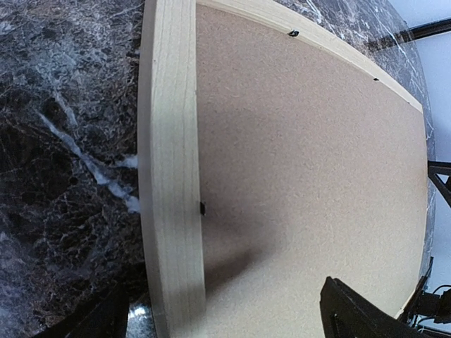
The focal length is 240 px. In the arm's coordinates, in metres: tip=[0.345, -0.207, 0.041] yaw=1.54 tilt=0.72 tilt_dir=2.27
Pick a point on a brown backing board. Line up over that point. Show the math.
Brown backing board: pixel (312, 151)
Spot straight below the gripper: (206, 284)
Offset right in the picture ~ 0.084 m
Offset up in the picture ~ 0.068 m
Picture right, in the arm's axes = (cos(yaw), sin(yaw)) = (cos(1.54), sin(1.54)) = (0.031, 1.000)
Picture up, in the arm's axes = (-sin(yaw), cos(yaw)) = (-1.000, 0.031)
Move = offset right * picture right + offset up * picture up = 0.084 * (0.031, 1.000) + 0.068 * (-1.000, 0.031) = (-0.065, 0.086) m
Goal = tip + move = (0.345, -0.207) + (-0.065, 0.086) = (0.280, -0.121) m
Length of the move = sqrt((-0.065)**2 + 0.086**2) = 0.108 m
Lined up to begin with (within 0.02 m)? 0.108 >= 0.02, so no
